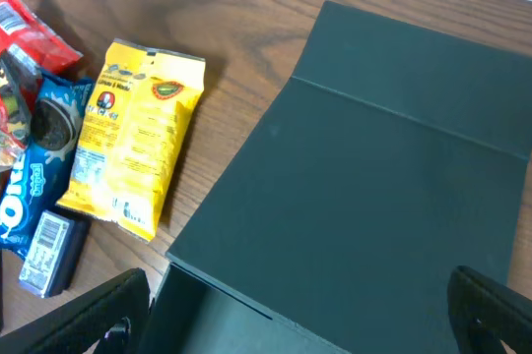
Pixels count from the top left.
Where's the yellow foil snack packet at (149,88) relative to the claw, left or right?
=> Left
How far forward of the tool tip is the yellow foil snack packet, along the tool axis?
=> 0.223 m
Please tell me how far I should go up or down in the tool frame to center on the yellow foil snack packet.
=> 0.024 m up
